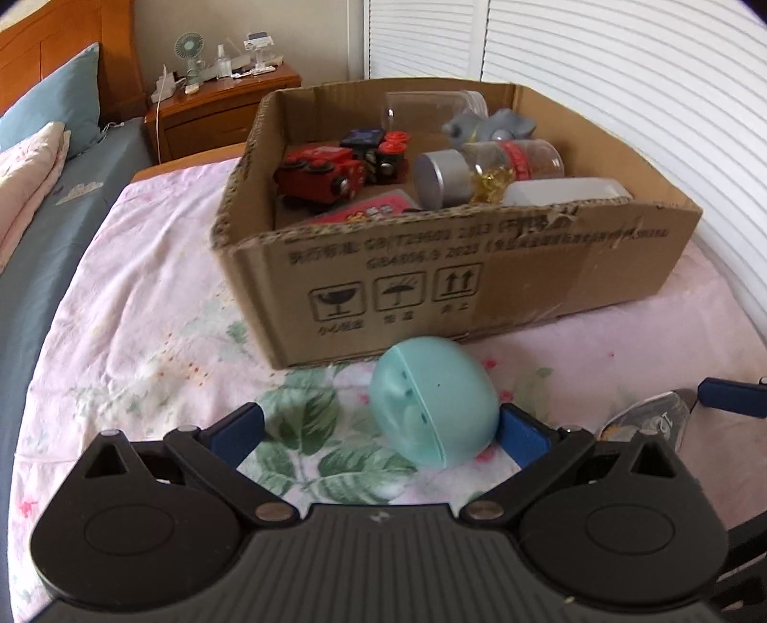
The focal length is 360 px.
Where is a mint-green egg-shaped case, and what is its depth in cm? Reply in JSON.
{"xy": [434, 400], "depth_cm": 13.2}
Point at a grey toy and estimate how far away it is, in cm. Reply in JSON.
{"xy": [488, 127], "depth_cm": 22.9}
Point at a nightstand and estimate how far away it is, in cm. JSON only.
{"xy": [221, 108], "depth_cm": 81.4}
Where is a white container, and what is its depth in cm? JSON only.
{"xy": [566, 191], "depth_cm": 17.2}
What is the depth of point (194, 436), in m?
0.091
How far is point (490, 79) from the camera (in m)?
0.584
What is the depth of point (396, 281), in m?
0.133
